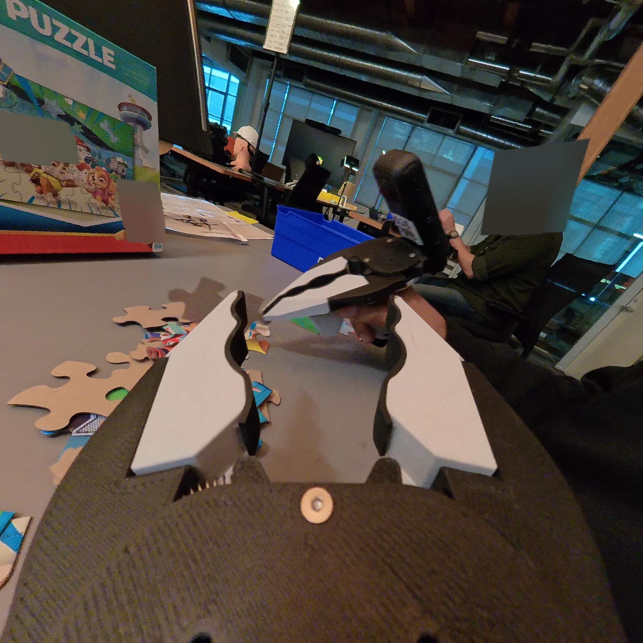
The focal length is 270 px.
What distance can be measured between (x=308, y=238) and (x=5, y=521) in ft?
1.64

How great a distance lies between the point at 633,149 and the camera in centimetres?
354.5

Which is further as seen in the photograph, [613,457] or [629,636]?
[613,457]

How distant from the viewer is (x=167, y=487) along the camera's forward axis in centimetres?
5.6

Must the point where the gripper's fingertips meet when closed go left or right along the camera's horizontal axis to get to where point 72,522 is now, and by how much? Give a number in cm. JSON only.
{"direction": "left", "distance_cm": 4.7}

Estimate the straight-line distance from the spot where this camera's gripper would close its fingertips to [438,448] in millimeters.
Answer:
103

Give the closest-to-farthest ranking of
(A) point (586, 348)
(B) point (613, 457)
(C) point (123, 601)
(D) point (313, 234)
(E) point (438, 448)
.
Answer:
(C) point (123, 601) < (E) point (438, 448) < (B) point (613, 457) < (D) point (313, 234) < (A) point (586, 348)

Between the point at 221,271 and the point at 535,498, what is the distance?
434mm

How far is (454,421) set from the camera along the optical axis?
0.07 meters

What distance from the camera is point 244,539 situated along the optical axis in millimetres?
46

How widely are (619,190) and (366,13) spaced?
4.98 metres

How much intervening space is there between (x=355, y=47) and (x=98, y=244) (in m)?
5.77

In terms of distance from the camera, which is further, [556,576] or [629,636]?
[629,636]

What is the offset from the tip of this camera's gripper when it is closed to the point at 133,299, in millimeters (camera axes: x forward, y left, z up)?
(128, 195, 9)

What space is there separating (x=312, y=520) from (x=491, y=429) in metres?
0.05

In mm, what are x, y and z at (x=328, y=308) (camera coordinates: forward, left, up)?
(244, -7, 11)

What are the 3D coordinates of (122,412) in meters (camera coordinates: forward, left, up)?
(0.072, 0.053, -0.024)

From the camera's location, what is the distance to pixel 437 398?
7.6 centimetres

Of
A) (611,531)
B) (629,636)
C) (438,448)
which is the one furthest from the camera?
(611,531)

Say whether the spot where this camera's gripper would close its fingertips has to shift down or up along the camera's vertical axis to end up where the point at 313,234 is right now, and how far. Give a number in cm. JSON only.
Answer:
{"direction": "up", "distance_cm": 15.4}

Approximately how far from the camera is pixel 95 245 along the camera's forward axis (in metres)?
0.31

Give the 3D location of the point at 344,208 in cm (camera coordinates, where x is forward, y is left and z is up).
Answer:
(433.8, -37.4, 181.2)

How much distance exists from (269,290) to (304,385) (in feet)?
0.68

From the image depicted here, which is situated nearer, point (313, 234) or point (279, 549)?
point (279, 549)

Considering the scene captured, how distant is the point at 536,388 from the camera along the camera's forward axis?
0.30 m

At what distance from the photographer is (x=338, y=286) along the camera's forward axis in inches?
9.78

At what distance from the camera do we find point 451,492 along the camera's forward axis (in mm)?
57
